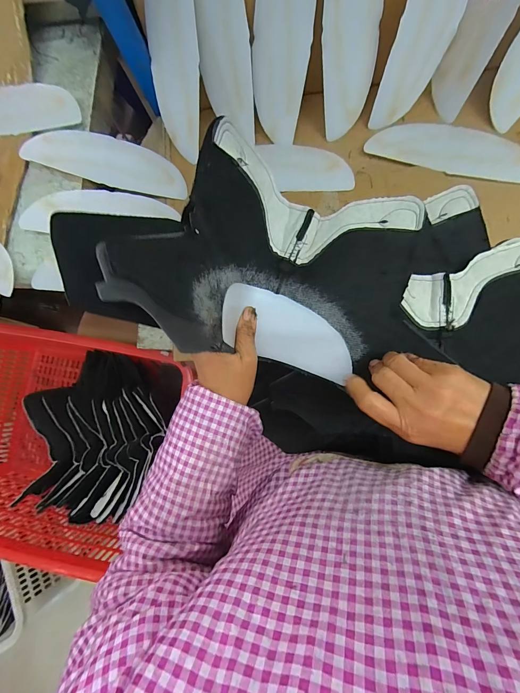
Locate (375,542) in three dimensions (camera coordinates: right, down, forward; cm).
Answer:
(7.6, 13.0, 20.3)

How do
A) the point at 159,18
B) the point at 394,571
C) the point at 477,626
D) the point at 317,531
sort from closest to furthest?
the point at 477,626 → the point at 394,571 → the point at 317,531 → the point at 159,18

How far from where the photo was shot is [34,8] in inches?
17.86

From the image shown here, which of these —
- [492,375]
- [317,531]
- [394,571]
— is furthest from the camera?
[492,375]

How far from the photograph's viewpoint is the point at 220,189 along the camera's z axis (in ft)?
0.90

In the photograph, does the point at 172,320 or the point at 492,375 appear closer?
the point at 172,320

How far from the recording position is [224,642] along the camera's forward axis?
0.16m

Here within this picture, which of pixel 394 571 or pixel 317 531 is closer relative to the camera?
pixel 394 571

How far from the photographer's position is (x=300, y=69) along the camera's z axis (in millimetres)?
393

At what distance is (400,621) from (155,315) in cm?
22.2

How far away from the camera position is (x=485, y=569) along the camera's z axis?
0.18 m

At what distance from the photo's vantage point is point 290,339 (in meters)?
0.34

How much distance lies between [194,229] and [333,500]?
0.819 ft

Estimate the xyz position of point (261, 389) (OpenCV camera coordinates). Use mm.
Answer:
(2, 57, 409)

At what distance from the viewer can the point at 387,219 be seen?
0.31 meters

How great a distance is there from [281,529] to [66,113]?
1.970 ft

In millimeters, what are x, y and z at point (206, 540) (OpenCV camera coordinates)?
(-53, 193, 305)

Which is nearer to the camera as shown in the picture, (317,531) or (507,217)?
(317,531)

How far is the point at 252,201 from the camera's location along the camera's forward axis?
12.01 inches

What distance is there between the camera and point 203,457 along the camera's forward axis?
298mm

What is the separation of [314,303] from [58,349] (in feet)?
2.70

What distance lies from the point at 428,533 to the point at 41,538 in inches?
39.98

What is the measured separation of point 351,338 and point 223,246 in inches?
6.48
